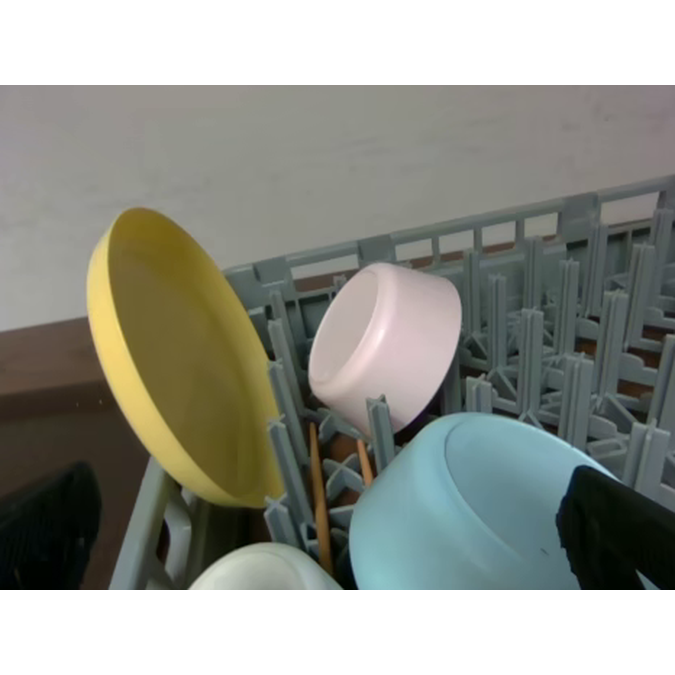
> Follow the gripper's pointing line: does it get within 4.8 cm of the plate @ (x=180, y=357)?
no
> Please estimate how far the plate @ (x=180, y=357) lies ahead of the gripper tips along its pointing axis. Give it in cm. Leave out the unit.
16.9
